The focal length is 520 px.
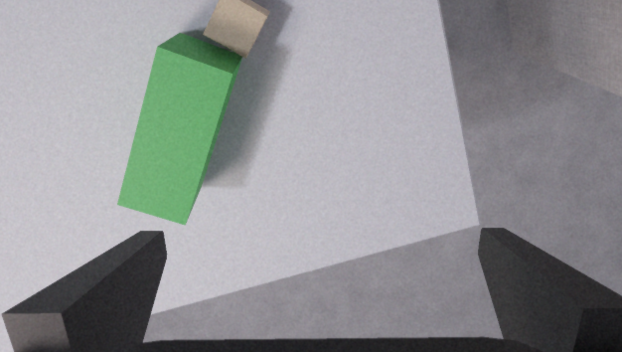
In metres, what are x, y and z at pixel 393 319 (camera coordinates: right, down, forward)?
(0.215, 0.372, 1.340)

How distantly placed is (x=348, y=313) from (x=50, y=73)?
1.033 meters

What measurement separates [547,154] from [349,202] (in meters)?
0.846

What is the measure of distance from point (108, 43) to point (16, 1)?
0.075 metres

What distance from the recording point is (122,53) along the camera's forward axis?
444mm

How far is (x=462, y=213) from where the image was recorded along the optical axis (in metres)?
0.509

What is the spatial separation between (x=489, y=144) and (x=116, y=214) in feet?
2.925

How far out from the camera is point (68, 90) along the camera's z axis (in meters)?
0.455

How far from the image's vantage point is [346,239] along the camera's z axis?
517 millimetres

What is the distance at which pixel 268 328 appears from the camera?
1340 millimetres

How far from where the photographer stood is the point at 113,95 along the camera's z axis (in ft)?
1.502

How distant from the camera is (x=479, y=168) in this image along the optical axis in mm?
1186

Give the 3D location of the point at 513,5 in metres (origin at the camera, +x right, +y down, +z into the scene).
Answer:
(0.397, -0.334, 1.023)

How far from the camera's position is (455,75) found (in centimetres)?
110.4

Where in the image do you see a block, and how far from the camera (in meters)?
(235, 22), 0.402 meters
